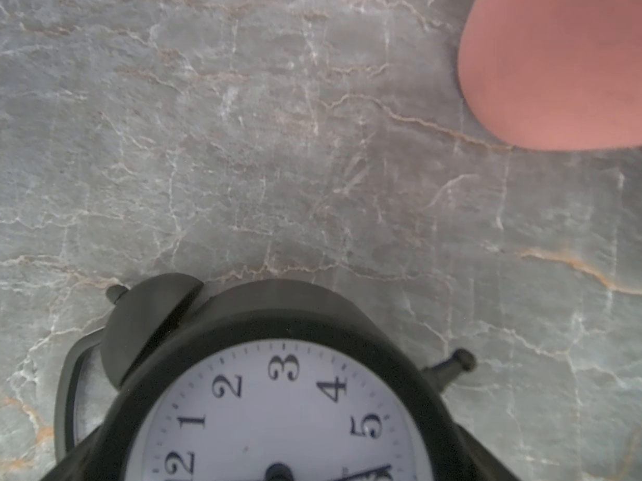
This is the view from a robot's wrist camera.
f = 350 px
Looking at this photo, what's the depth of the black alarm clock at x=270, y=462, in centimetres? Somewhere near 7.2 centimetres.
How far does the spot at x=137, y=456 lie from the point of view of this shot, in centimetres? Estimated at 6.8 centimetres.
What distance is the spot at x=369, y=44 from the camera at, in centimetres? That's 12.0 centimetres.
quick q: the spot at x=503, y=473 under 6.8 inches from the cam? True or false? True.
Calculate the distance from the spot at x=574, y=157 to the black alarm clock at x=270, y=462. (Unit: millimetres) approx 131 millimetres
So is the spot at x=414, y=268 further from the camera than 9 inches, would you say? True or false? False.
